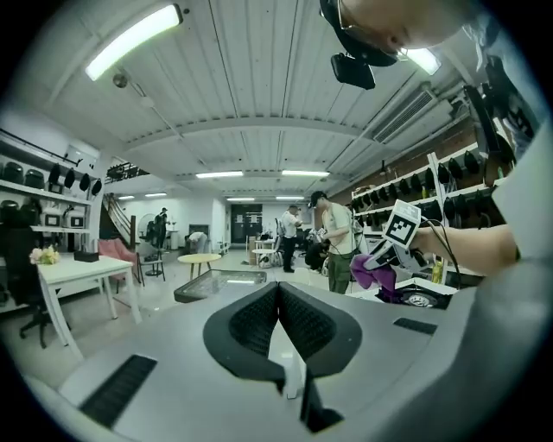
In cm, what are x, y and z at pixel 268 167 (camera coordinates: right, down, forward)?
(-24.0, -158.7, 384.6)

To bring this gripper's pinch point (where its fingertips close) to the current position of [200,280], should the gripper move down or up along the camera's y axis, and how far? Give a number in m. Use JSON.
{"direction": "down", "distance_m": 0.485}

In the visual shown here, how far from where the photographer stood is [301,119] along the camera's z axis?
1897 millimetres

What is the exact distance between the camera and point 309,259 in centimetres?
333.5

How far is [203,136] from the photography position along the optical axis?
87.65 inches

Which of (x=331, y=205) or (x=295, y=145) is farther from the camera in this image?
(x=295, y=145)

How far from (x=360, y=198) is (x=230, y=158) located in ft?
11.141

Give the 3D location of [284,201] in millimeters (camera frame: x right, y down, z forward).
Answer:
(358, -752, 5412)

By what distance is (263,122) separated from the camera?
6.104 feet

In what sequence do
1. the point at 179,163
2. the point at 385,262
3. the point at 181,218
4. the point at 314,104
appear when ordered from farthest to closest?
the point at 181,218, the point at 179,163, the point at 314,104, the point at 385,262

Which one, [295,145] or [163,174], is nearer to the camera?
[295,145]

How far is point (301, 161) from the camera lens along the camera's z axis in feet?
11.167

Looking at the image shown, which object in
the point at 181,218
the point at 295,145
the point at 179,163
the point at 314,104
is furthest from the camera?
the point at 181,218

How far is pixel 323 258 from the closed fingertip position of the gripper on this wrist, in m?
3.401

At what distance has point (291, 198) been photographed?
16.926ft

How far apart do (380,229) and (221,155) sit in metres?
3.996

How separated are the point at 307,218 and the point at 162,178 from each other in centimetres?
546.2

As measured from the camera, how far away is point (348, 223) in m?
1.438

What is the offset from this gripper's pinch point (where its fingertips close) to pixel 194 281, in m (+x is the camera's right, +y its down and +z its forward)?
(-0.696, 0.477, 0.833)

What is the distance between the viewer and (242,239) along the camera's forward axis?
17.081 ft

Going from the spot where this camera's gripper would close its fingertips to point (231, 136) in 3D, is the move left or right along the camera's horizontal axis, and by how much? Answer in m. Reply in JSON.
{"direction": "left", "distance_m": 0.932}

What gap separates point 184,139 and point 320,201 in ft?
9.691

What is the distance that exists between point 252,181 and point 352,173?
3.528 meters

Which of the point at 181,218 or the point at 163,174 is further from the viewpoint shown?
the point at 181,218

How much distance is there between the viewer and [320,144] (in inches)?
103.37

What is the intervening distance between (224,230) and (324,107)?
205.15 inches

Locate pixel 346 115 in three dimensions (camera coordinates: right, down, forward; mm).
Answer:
(1185, -1773, 1709)
